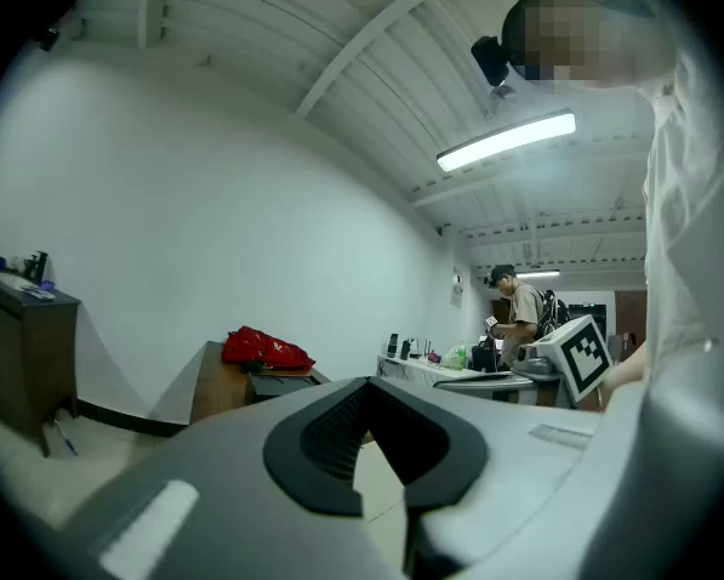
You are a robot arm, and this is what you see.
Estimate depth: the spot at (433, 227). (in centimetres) It's roughly 276.6 centimetres from the lens.
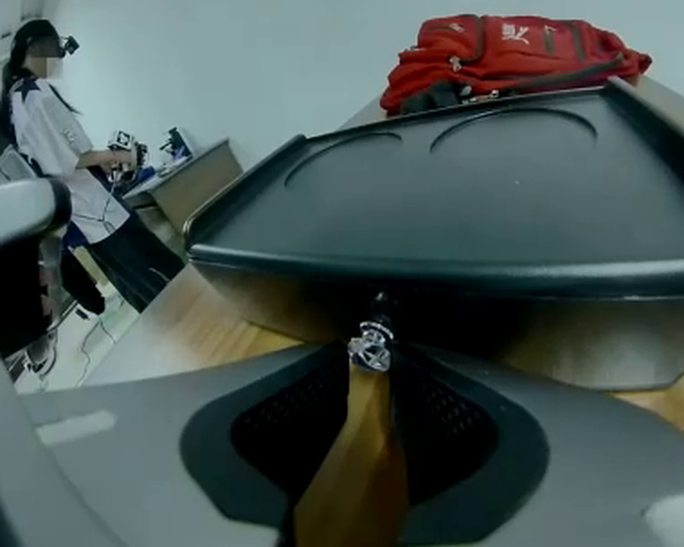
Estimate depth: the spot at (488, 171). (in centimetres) It's roughly 9.6 centimetres from the lens.
